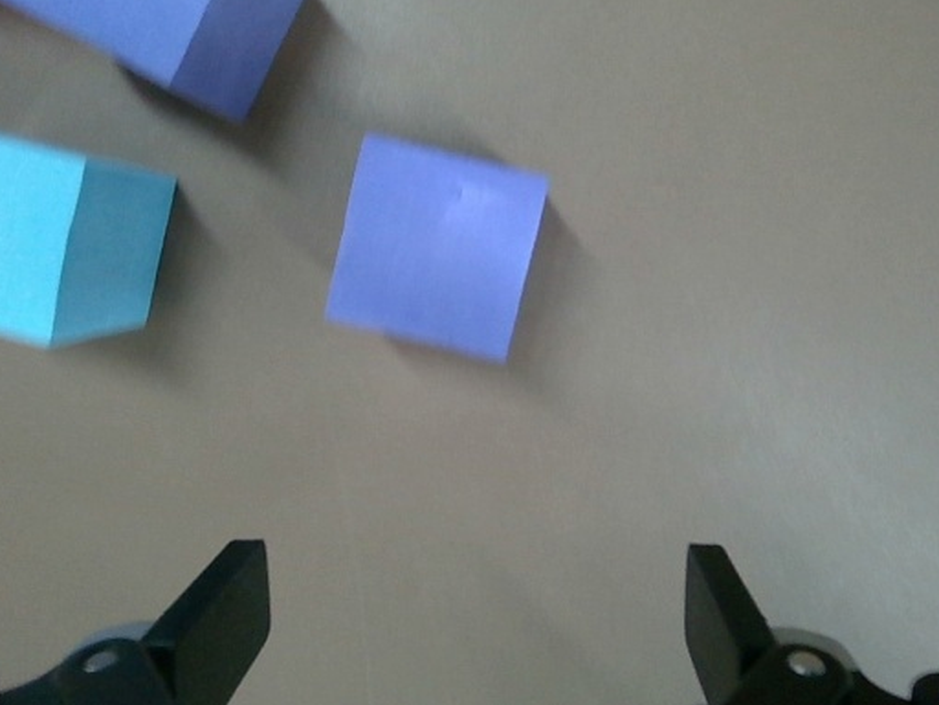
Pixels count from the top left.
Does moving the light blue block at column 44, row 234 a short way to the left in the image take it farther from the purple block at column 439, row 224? yes
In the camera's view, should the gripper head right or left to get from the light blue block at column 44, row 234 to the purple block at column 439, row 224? right
